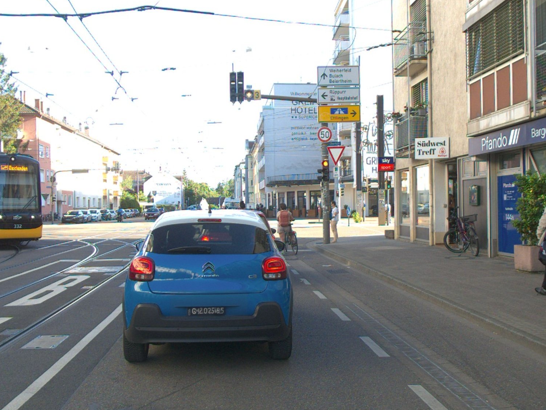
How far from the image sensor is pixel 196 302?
18.1 feet

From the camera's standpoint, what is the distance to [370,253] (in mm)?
17230

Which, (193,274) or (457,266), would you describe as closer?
(193,274)

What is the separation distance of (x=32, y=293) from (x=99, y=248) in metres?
12.0

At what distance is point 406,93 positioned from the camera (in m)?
21.8

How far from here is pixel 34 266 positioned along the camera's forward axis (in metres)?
15.4

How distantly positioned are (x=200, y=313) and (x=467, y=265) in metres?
9.07

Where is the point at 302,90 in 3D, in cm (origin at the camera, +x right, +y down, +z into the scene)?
(369, -1368, 7435)

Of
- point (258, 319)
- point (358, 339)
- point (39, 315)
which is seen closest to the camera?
point (258, 319)

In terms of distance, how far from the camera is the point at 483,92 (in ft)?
45.8

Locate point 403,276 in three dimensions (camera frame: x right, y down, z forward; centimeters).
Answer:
(261, 137, 1184)

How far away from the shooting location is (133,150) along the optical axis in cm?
4118

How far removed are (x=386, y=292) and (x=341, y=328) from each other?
10.3ft

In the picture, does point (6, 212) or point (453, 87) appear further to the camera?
point (6, 212)

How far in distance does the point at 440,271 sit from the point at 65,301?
24.2 feet

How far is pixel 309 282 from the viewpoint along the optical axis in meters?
12.3

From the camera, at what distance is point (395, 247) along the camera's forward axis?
1860 centimetres

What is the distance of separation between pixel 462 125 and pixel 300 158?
190 ft

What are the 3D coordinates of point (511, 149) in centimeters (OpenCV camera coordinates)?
(570, -125, 1408)

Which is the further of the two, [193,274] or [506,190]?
[506,190]

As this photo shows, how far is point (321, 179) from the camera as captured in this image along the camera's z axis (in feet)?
245

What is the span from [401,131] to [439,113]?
230cm

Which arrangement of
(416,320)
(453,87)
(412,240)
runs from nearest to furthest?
(416,320), (453,87), (412,240)
